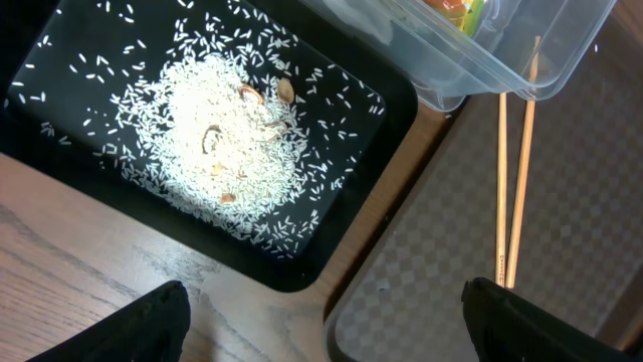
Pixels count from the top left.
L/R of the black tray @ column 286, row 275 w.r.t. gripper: left
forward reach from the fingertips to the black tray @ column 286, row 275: 14 centimeters
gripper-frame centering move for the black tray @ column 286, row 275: left: 3 centimeters and down: 11 centimeters
